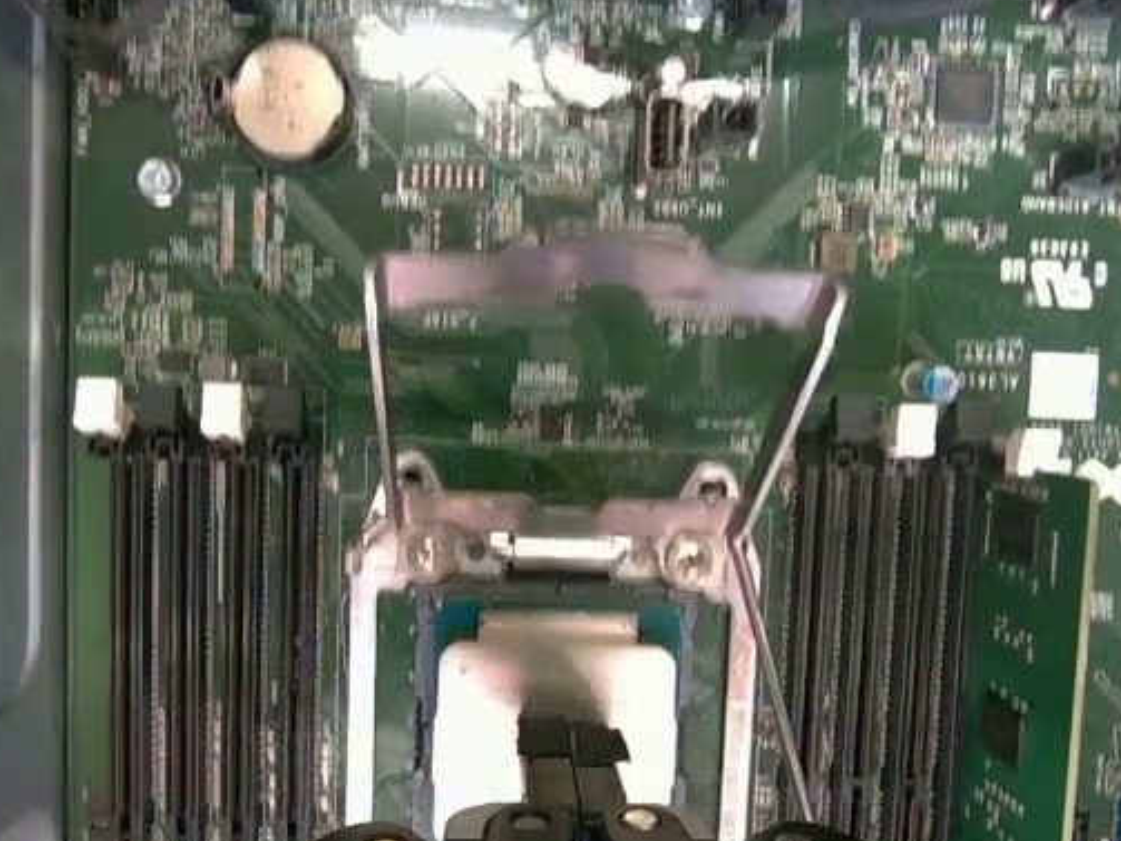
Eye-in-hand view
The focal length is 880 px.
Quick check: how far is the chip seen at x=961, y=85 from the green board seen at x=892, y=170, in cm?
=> 2.0 cm
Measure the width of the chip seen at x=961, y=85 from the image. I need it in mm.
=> 11 mm
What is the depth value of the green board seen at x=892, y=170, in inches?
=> 6.4 in
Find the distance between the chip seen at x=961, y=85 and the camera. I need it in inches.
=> 6.4 in
